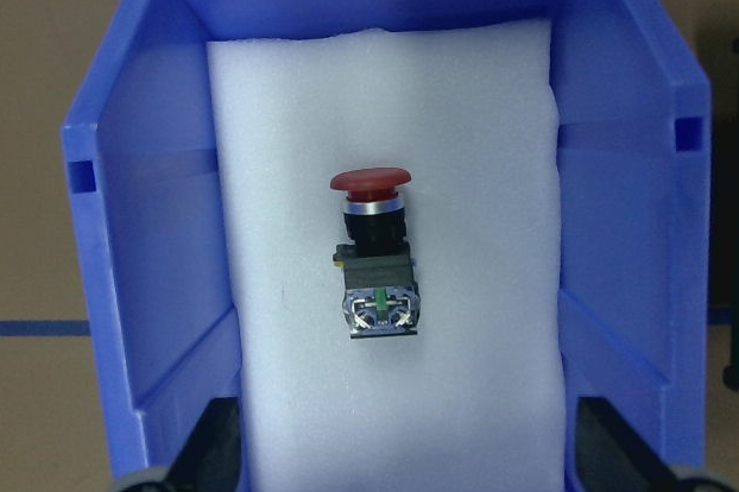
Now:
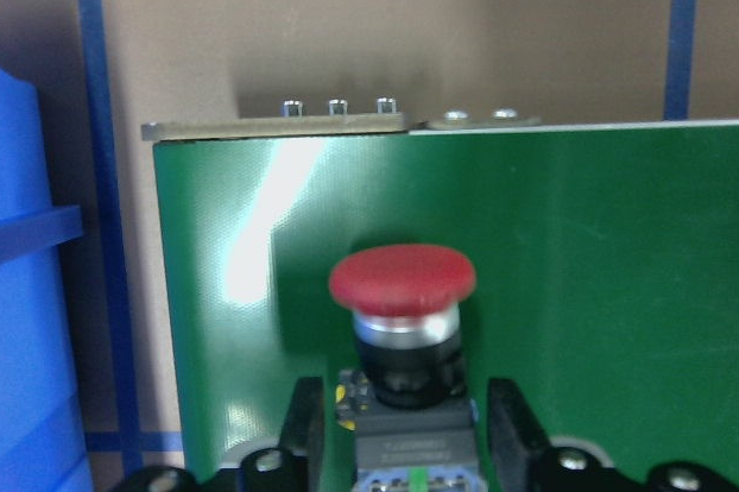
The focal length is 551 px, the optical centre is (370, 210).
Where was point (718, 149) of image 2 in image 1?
out of view
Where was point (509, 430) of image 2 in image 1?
on the gripper
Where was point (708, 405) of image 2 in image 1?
out of view
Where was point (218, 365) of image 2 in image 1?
out of view
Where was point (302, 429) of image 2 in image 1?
on the gripper
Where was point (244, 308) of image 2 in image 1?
out of view
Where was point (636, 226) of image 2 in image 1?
out of view
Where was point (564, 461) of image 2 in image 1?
on the gripper
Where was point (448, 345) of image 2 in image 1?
moved
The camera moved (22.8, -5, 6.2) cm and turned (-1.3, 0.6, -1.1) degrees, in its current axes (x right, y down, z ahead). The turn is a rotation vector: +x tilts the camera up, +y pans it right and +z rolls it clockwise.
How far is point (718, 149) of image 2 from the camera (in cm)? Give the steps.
Match in image 1: out of view, so can't triangulate
Estimated depth ≈ 16.1 cm
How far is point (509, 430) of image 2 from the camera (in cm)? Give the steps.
Match in image 1: it moves with the camera, so can't triangulate
Estimated depth ≈ 13.2 cm
